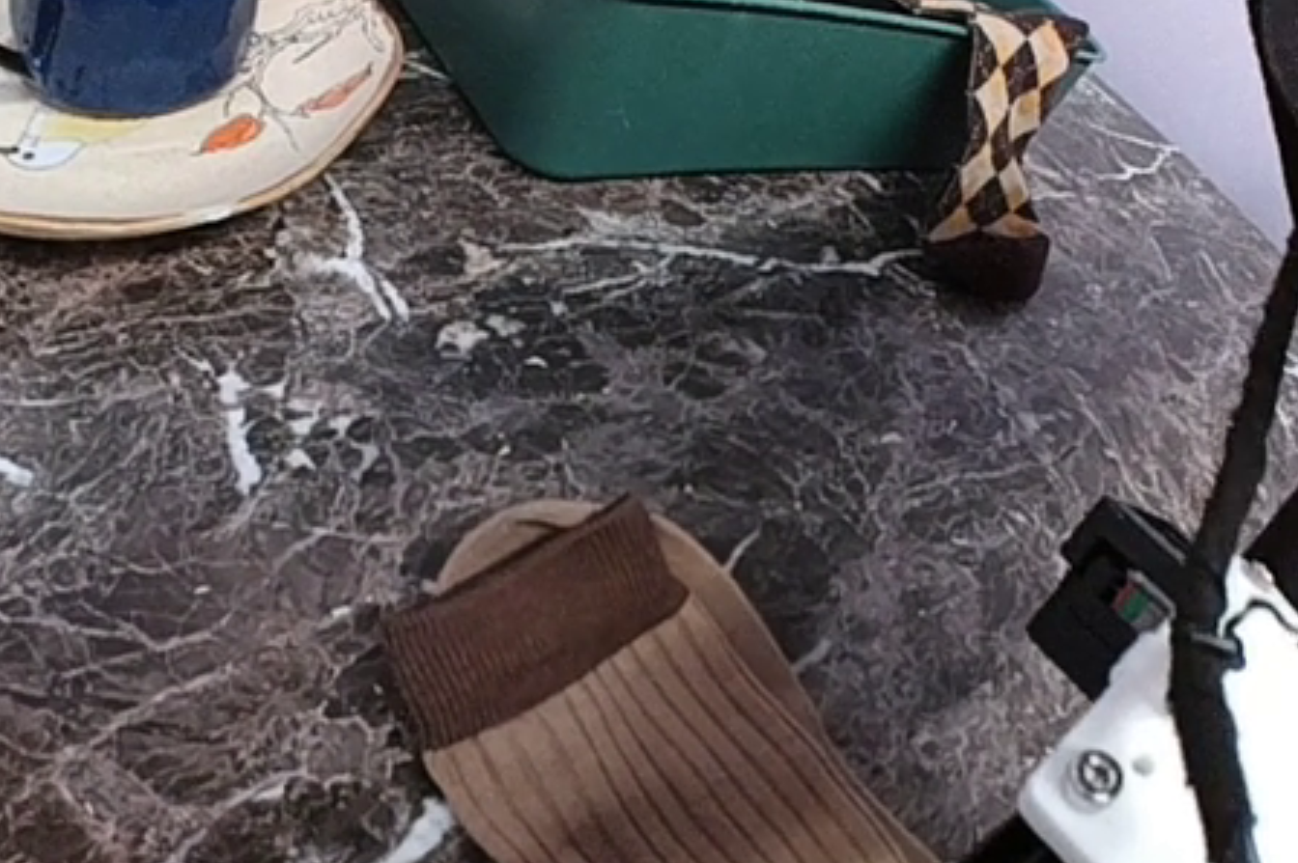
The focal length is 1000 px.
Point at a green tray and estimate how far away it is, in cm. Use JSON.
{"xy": [624, 36], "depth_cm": 27.9}
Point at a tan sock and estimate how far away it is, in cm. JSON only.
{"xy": [676, 812], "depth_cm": 20.7}
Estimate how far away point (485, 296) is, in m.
0.28
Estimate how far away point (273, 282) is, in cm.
25.6
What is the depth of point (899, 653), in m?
0.26
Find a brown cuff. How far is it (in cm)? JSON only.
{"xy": [502, 644], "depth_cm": 20.8}
